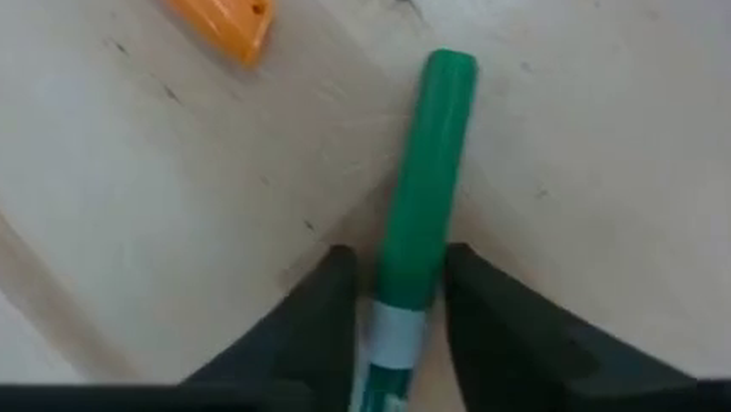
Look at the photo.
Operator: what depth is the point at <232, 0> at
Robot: roughly 8.1 centimetres
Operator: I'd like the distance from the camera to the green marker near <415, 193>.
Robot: roughly 8.6 centimetres
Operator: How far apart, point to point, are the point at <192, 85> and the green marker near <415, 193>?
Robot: roughly 3.9 centimetres
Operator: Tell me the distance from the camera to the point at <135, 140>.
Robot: roughly 8.5 centimetres
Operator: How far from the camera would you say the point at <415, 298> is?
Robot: roughly 8.8 centimetres
